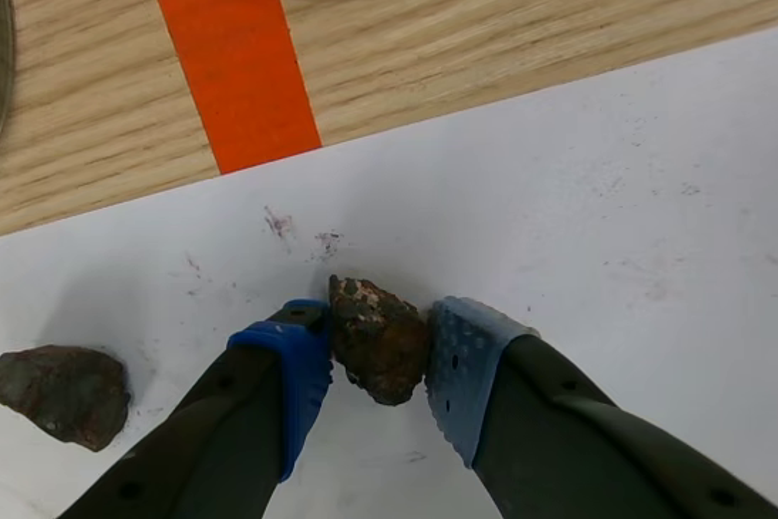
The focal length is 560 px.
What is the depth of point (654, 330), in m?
0.114
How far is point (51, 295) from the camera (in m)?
0.118
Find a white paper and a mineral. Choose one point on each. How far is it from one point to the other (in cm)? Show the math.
White paper: pixel (612, 188), depth ≈ 10.3 cm
Mineral: pixel (373, 337), depth ≈ 10.7 cm
Difference across the image ≈ 5.2 cm
Depth difference = 10.7 - 10.3 = 0.4 cm
Straight-line distance = √(difference across the image² + depth difference²) = √(5.2² + 0.4²) = 5.2 cm
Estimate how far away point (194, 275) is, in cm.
11.4
